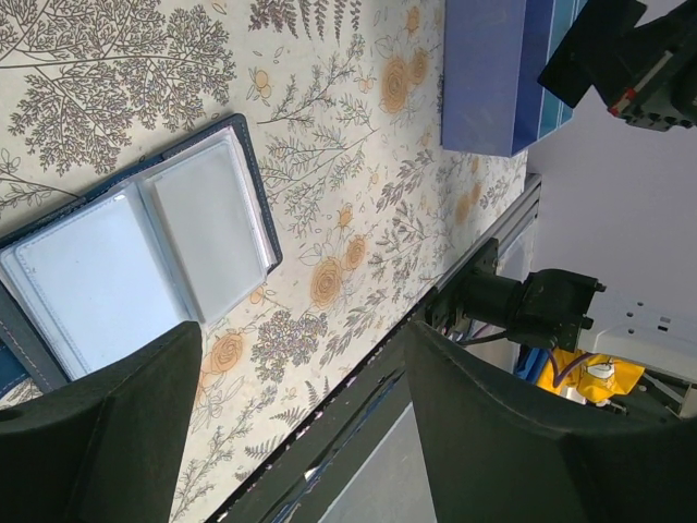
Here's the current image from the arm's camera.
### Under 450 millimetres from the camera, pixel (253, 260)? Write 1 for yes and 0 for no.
1

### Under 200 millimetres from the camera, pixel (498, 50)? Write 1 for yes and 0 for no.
0

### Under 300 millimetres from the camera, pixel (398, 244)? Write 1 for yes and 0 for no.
0

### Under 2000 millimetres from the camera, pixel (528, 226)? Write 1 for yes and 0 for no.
1

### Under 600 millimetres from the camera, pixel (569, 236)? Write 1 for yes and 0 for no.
0

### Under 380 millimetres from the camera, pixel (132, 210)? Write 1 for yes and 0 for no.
1

